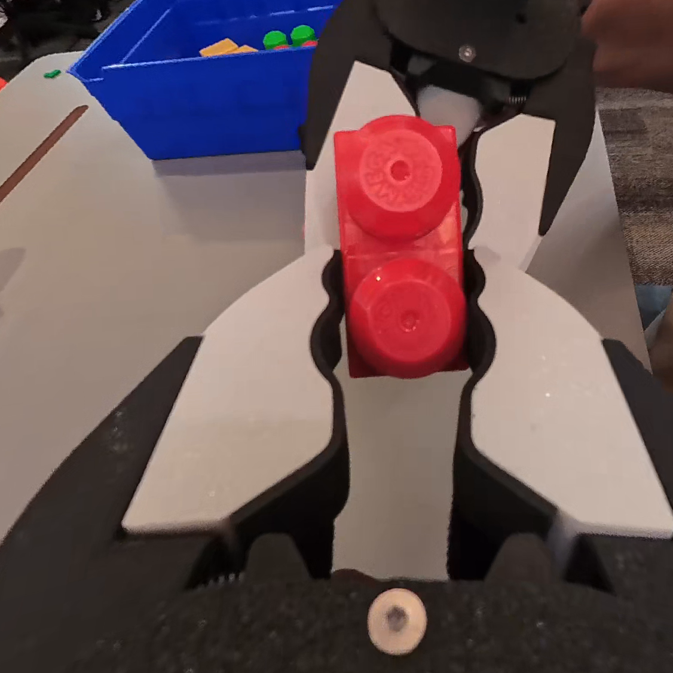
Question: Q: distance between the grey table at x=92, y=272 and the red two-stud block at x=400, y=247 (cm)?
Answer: ~38.6cm

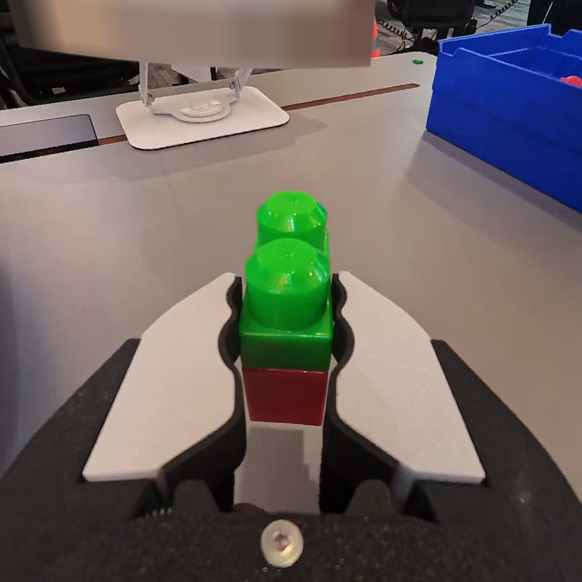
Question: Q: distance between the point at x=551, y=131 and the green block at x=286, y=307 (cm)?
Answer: ~40.5cm

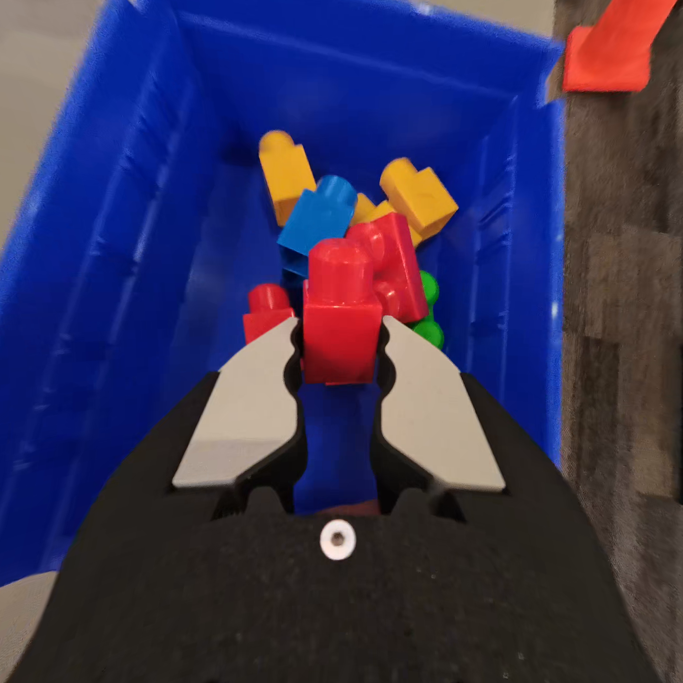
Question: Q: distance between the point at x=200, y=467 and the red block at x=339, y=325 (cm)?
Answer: ~6.9cm

